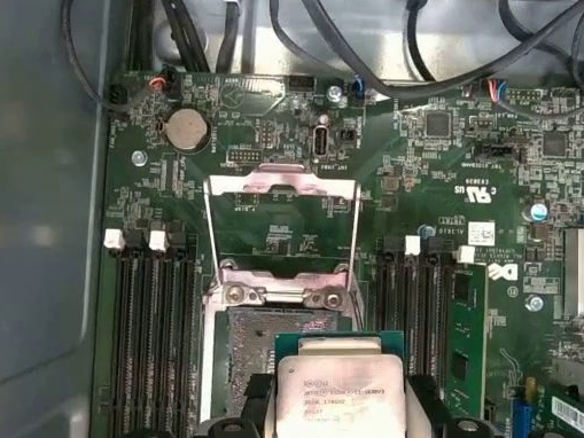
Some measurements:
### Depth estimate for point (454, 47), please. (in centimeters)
23.6

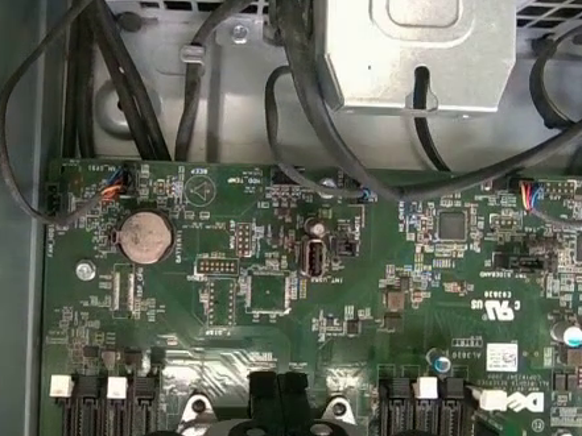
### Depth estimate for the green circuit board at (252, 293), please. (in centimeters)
21.0

